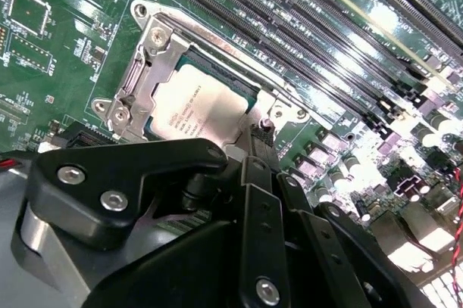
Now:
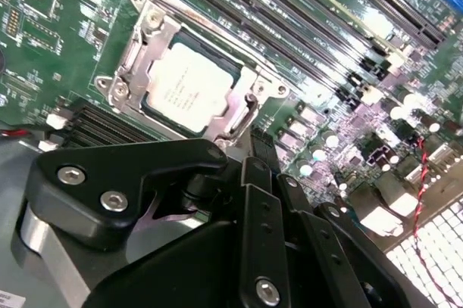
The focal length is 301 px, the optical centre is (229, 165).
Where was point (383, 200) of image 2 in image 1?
[409, 231]
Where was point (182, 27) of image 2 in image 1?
[191, 46]
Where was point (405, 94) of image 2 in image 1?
[441, 120]
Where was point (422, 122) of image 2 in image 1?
[456, 149]
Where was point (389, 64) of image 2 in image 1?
[425, 87]
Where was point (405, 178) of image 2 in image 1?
[436, 209]
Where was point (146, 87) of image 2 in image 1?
[150, 112]
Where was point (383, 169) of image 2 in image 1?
[412, 199]
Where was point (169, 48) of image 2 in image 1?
[176, 69]
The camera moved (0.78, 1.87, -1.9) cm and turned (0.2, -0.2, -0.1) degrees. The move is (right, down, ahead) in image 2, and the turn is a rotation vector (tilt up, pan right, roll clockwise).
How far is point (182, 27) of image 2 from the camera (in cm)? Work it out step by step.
Same point in image 1: (191, 46)
Lens distortion: small
Corrected for the turn = (191, 46) rotated by (-0.2, 0.2, 0.1) degrees = (192, 47)
Disparity in y = 47 - 27 = 20 px
Pixels from centre = 47 - 165 = -118 px
Depth = (focal length × move down - pixels from centre × move ahead) / disparity = (301 × 1.87 - (-118) × (-1.9)) / 20 = (562.87 - 224.2) / 20 = 338.67 / 20 = 16.9 cm
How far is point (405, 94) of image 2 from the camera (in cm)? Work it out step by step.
Same point in image 1: (441, 120)
Lens distortion: small
Corrected for the turn = (441, 120) rotated by (-0.2, 0.2, 0.1) degrees = (443, 121)
Disparity in x = 443 - 405 = 38 px
Pixels from centre = 443 - 229 = 214 px
Depth = (focal length × move right - pixels from centre × move ahead) / disparity = (301 × 0.78 - 214 × (-1.9)) / 38 = (234.78 - (-406.6)) / 38 = 641.38 / 38 = 16.9 cm
